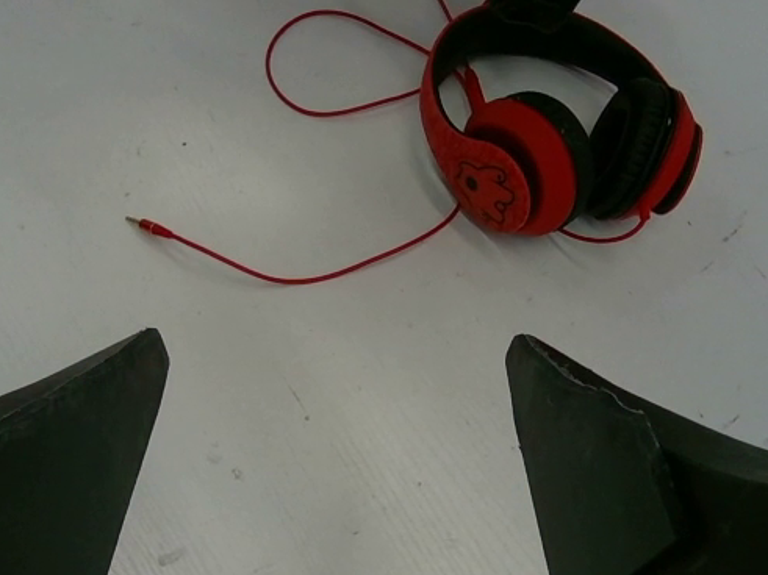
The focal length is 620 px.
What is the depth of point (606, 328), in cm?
38.6
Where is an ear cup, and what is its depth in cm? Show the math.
Position in the image: (631, 132)
Edges: (593, 214), (658, 83)
Size in the image = √((658 - 593)² + (214 - 83)²) = 146 px
Real size ≈ 8.3 cm
Depth = focal length · real size / size in the image = 620 · 8.3 / 146 = 35.2 cm
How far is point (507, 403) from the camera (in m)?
0.36
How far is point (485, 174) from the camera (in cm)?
35.4
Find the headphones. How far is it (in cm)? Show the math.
Position in the image: (523, 169)
Edges: (421, 113), (701, 137)
Size in the image = √((701 - 421)² + (137 - 113)²) = 281 px
Real size ≈ 16.6 cm
Depth = focal length · real size / size in the image = 620 · 16.6 / 281 = 36.6 cm
